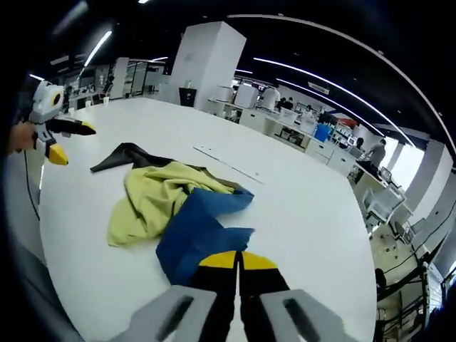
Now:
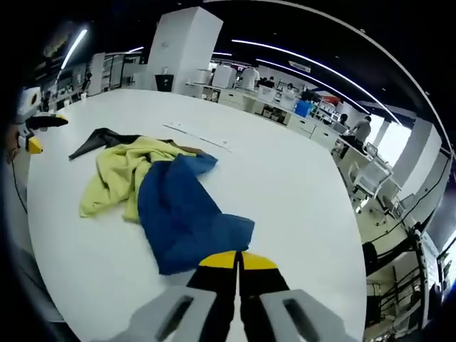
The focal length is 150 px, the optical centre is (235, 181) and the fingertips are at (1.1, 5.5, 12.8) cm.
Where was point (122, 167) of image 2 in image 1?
[161, 198]
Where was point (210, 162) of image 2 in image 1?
[248, 198]
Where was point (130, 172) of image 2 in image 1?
[170, 206]
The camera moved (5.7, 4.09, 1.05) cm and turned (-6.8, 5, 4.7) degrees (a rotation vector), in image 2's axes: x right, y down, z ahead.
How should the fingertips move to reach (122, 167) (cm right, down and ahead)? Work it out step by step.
Same point in image 1: (161, 198)
Lens distortion: too large to triangulate
Depth by eye: about 22.0 cm
Right of the camera: about -20.9 cm
Down from the camera: about -2.8 cm
From the fingertips = (right, down, depth) - fingertips = (-20.9, -2.8, 22.0) - (1.1, 5.5, 12.8) = (-22.0, -8.3, 9.2) cm
Between the fingers? no
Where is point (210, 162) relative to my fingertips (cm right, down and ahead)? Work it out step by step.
Same point in image 1: (248, 198)
Lens distortion: small
Without the rotation = (248, 198) rotated by (6.8, -5, -4.7) degrees = (235, 180)
Parallax in x = 235 - 210 = 25 px
Pixels from centre = 235 - 235 = 0 px
Depth = (focal length * move right - pixels from centre * move ahead) / parallax = (150 * 5.7 - 0 * 1.05) / 25 = (855 - 0) / 25 = 855 / 25 = 34.2 cm
Right of the camera: about -5.8 cm
Down from the camera: about -4.6 cm
From the fingertips = (right, down, depth) - fingertips = (-5.8, -4.6, 34.2) - (1.1, 5.5, 12.8) = (-6.9, -10.1, 21.4) cm
Between the fingers? no
